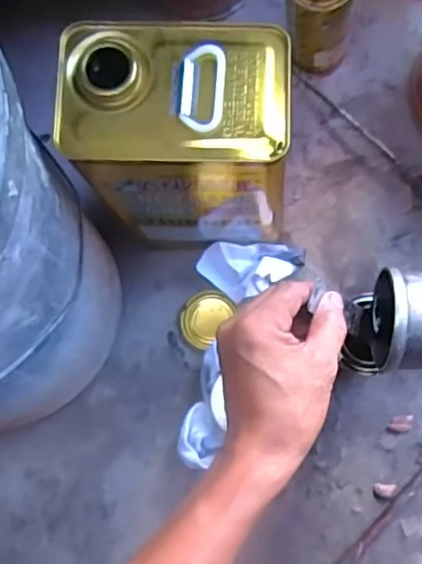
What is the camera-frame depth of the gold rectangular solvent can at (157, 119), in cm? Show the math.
Opposite edges: (52, 133), (291, 133)
Real size parallel to the image plane ≈ 22.2 cm
Size in the image = 291 − 52 = 239 px
Focal length ≈ 580 px
Depth = focal length × real size / size in the image = 580 × 22.2 / 239 = 53.9 cm
